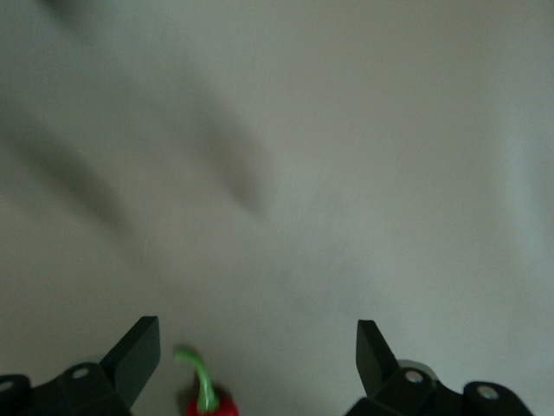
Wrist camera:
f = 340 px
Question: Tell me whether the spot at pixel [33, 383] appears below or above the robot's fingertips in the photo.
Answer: The spot at pixel [33, 383] appears below the robot's fingertips in the photo.

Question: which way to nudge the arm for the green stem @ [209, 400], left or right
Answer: Looks like left.

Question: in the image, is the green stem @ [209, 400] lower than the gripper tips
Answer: Yes.

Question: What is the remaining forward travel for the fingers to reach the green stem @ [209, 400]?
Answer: About 75 millimeters, forward only.

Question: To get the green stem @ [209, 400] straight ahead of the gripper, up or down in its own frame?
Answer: Move down.

